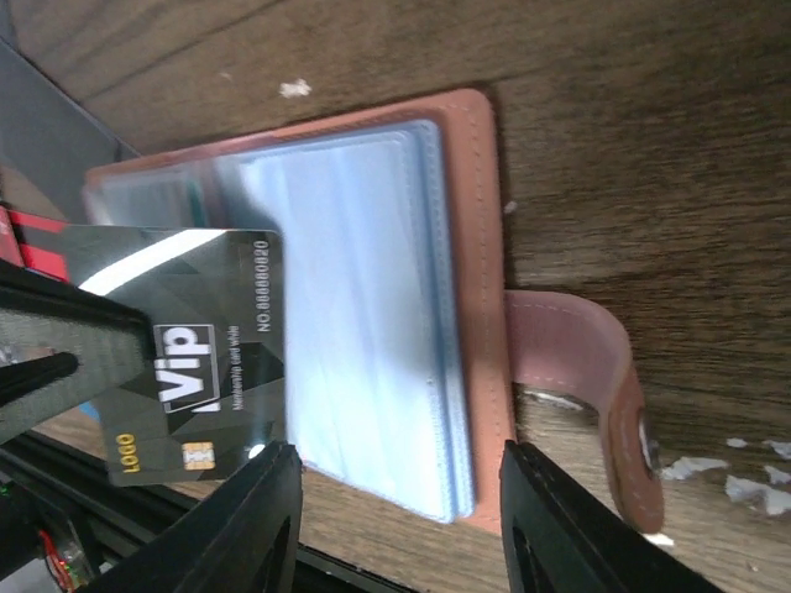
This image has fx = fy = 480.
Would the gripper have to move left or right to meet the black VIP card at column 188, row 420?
Left

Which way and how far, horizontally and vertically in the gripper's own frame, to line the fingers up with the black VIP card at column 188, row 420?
62 mm left, 21 mm down

